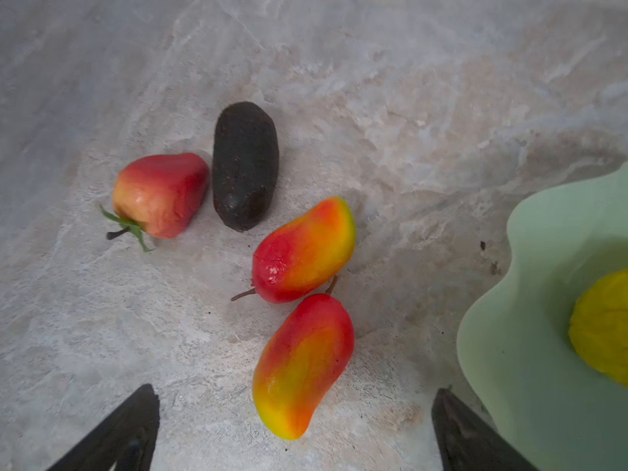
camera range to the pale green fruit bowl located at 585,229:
16 cm
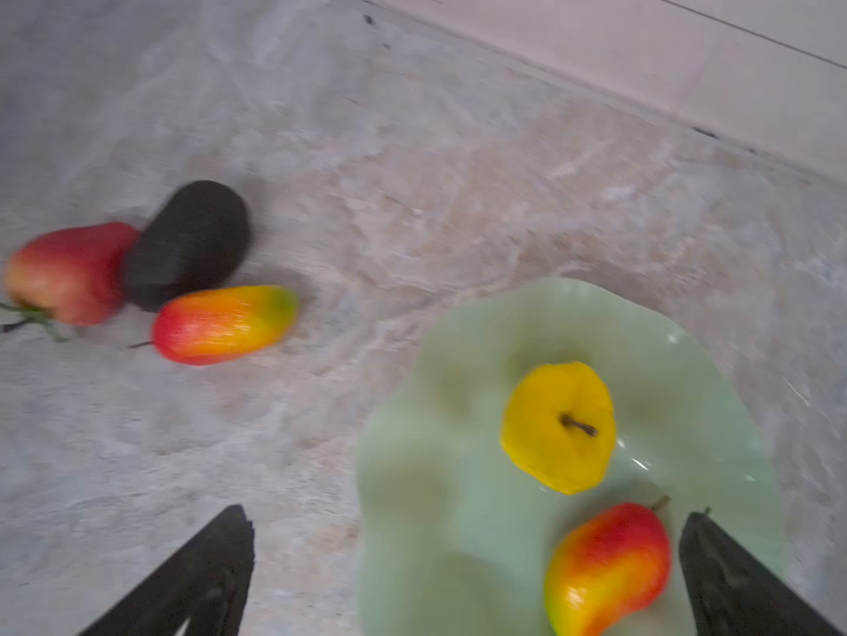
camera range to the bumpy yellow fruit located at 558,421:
22 cm
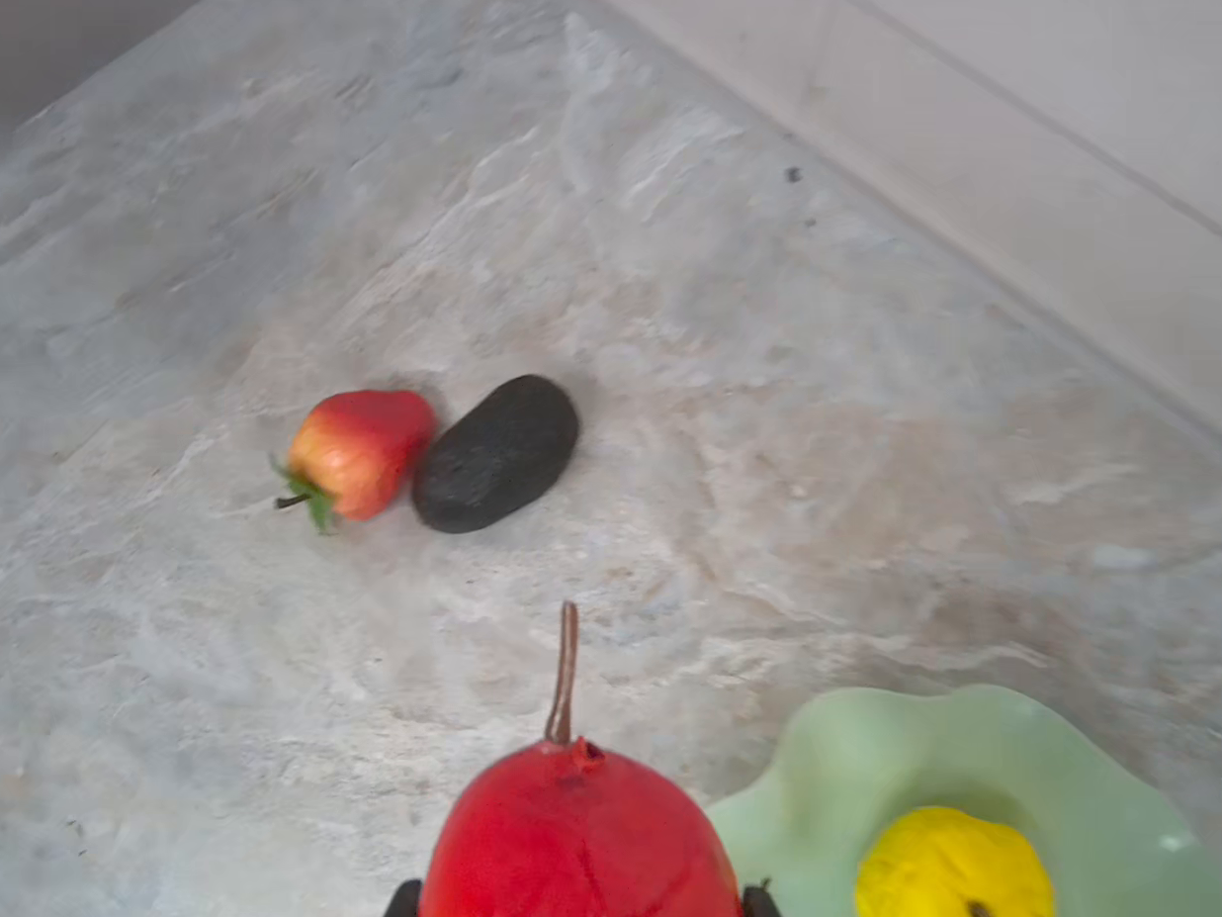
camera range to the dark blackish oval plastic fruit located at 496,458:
32 cm
